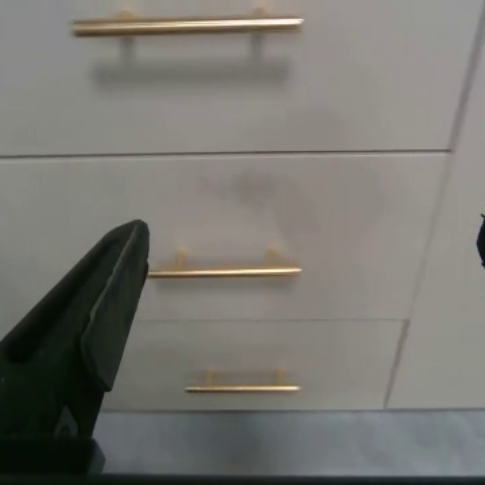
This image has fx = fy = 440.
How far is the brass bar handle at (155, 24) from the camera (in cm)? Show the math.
Physical size ≈ 14.3 cm
Opposite edges: (72, 26), (303, 21)
Size in pixels = √((303 − 72)² + (26 − 21)²) = 231 px
Depth = focal length × physical size / size in pixels = 440 × 14.3 / 231 = 27.2 cm
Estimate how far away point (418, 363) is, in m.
0.60
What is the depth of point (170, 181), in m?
0.38
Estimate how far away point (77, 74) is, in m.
0.31
